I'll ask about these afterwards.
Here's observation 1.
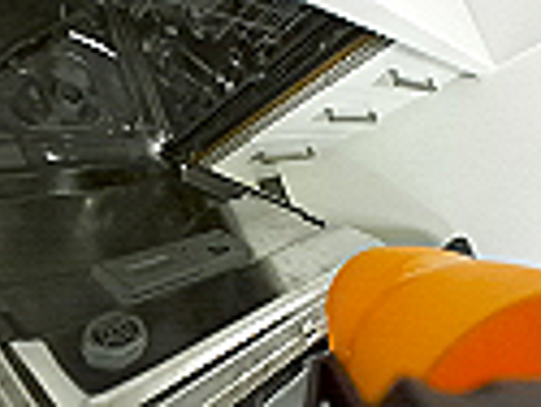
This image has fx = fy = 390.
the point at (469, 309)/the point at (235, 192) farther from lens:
The point at (235, 192).
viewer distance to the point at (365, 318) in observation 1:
13.2 cm.
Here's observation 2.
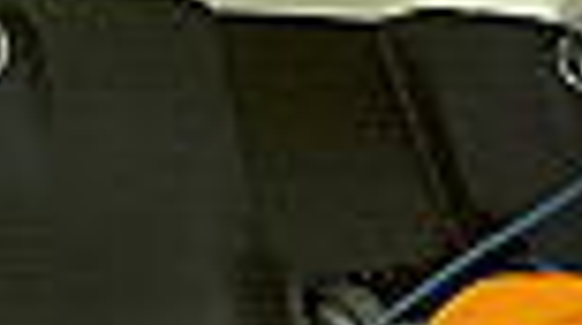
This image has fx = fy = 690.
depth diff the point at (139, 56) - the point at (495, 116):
-11.9 cm.
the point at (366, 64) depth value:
61.3 cm.
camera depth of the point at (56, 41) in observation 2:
46.3 cm.
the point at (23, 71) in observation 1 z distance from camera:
91.0 cm.
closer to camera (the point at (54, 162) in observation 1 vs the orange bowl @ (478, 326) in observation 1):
The orange bowl @ (478, 326) in observation 1.
